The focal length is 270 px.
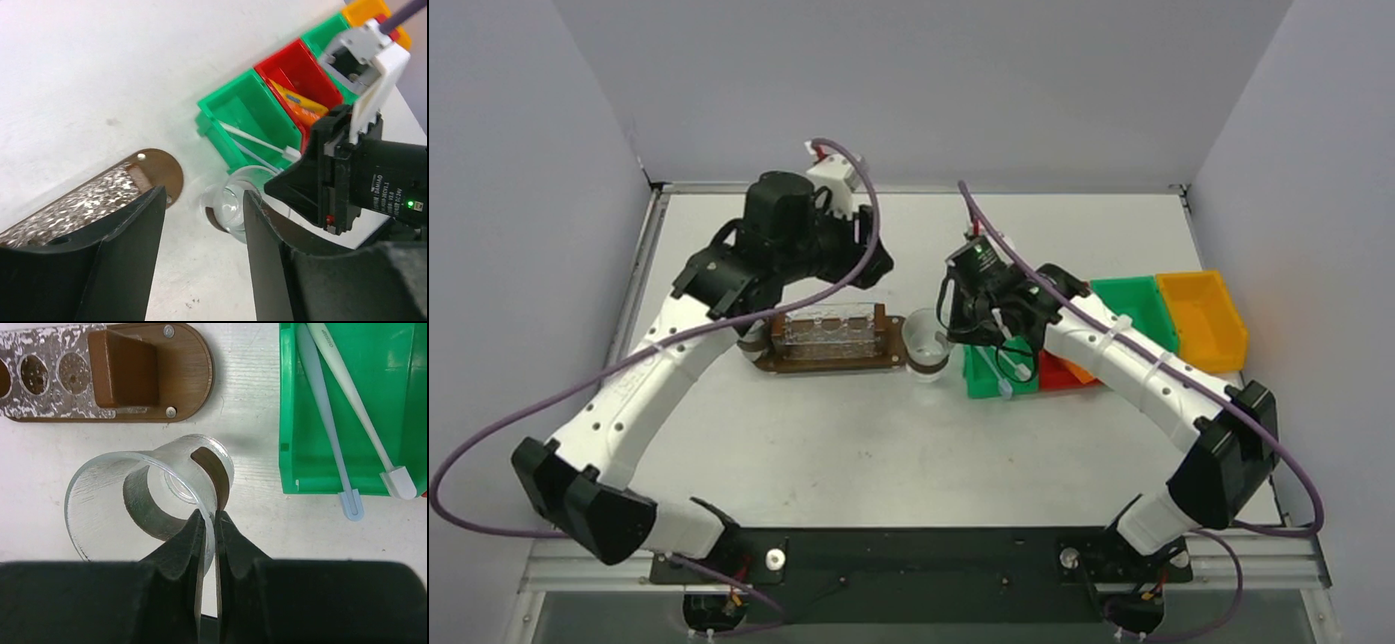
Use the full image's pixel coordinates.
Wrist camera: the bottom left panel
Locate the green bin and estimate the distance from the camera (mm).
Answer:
(404, 454), 248 mm

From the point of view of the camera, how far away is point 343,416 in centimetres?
26.6

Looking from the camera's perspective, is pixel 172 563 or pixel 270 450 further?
pixel 270 450

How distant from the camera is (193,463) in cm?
15.0

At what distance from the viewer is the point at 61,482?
398 millimetres

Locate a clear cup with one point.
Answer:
(133, 496)

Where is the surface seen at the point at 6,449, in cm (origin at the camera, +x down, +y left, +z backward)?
(-5.2, 31.2, -41.0)

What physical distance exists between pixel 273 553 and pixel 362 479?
14.3cm

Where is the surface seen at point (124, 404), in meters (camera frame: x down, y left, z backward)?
(-0.067, 0.076, -0.231)

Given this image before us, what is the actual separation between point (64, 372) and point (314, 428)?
23.9 cm

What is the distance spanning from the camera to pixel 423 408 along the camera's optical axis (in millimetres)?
215

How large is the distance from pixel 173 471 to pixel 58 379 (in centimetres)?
19.0

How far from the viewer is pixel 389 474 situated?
0.21m

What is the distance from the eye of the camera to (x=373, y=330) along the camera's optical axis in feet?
0.79

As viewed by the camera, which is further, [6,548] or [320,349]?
[6,548]

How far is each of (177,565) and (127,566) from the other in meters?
0.04

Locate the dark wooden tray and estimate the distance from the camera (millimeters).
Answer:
[182, 371], 274 millimeters

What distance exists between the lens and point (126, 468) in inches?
6.50

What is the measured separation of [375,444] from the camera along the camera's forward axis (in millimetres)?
227

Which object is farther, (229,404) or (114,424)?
(114,424)
